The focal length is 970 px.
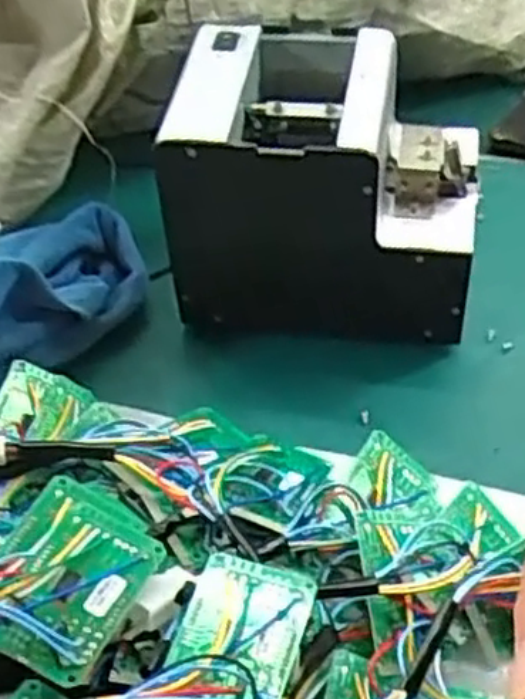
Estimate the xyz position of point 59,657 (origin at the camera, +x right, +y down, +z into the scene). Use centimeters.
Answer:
(-8.4, 12.8, 39.5)

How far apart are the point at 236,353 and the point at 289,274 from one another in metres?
0.079

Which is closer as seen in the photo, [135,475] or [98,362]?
[135,475]

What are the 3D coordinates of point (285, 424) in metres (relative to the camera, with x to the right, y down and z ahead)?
(0.014, 0.045, 0.584)

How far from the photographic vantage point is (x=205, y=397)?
60.7cm

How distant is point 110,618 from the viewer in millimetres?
410

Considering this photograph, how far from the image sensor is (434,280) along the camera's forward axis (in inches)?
22.92

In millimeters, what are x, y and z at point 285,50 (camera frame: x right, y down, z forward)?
(14, -185, 624)

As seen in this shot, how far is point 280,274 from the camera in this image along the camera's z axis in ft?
1.934

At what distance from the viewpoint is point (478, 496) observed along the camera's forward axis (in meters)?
0.506

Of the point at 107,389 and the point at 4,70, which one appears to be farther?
the point at 4,70

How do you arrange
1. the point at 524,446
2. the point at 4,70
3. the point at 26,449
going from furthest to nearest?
the point at 4,70 → the point at 524,446 → the point at 26,449

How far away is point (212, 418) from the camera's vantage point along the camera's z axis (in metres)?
0.576

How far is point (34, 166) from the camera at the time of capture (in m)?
0.676

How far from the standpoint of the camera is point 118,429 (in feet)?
1.783

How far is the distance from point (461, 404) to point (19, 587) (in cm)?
30.1

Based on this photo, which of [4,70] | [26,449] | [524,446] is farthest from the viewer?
[4,70]

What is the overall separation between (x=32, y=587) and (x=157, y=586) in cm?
5.4

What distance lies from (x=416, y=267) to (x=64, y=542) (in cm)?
26.7

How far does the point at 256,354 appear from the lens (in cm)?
64.1

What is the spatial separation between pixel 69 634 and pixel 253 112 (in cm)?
33.0

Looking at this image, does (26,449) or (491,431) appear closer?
(26,449)

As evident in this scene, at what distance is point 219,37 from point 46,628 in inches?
14.81
